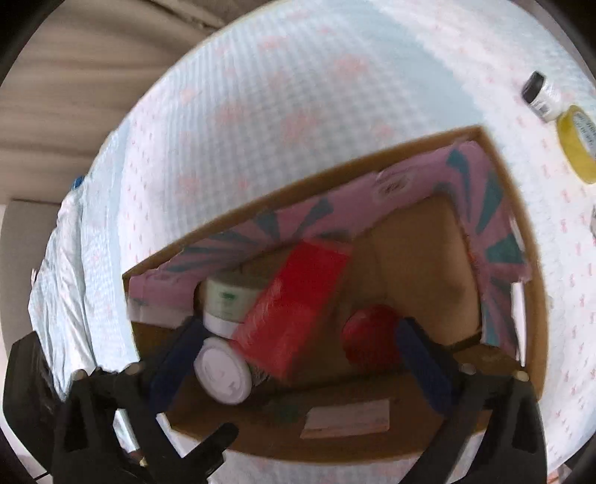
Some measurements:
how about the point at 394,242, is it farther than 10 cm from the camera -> yes
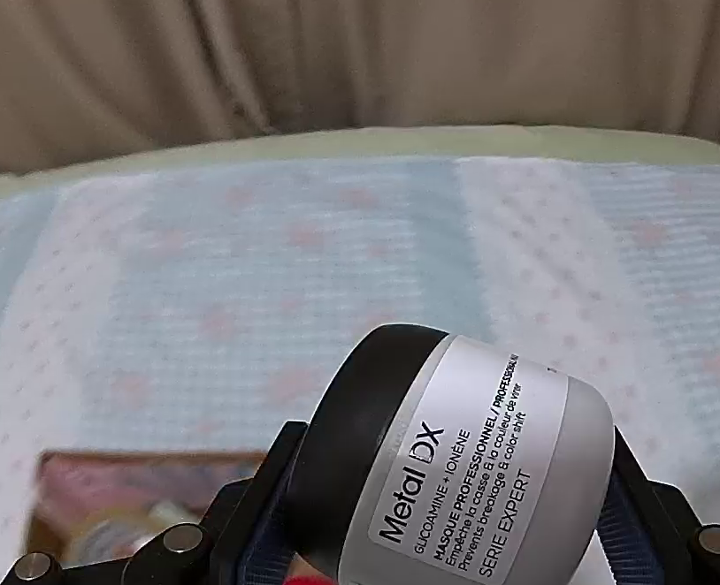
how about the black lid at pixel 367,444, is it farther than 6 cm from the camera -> yes
